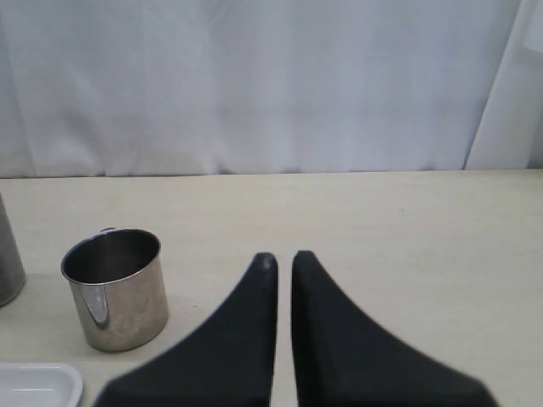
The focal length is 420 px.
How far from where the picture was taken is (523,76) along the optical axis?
25.91 inches

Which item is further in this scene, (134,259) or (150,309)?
(134,259)

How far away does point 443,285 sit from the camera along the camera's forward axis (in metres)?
0.46

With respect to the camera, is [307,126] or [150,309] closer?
[150,309]

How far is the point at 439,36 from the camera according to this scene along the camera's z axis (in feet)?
2.06

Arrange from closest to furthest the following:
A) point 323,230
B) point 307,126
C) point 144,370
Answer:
point 144,370, point 323,230, point 307,126

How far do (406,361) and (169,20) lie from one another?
631 mm

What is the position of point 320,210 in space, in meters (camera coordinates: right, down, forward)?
(0.073, 0.035, 0.611)

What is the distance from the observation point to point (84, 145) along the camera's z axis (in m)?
0.70

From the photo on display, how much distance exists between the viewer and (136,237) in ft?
1.36

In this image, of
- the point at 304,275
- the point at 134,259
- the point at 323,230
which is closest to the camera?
the point at 304,275

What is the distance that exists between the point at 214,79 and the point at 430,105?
1.142 feet

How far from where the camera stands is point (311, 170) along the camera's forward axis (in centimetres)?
73.0

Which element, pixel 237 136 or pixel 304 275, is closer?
pixel 304 275

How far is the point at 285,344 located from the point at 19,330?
10.10 inches

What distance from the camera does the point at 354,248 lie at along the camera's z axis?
52.0cm

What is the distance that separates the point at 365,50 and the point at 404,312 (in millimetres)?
395

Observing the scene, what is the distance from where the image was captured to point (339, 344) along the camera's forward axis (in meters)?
0.07

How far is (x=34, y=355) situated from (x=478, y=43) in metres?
0.69

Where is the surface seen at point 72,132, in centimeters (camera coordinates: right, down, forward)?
(-32.5, -8.9, 69.1)

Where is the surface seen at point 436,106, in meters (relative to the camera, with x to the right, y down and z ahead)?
(0.267, -0.130, 0.678)

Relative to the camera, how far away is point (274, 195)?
0.66 m

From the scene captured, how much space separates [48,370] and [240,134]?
17.42 inches
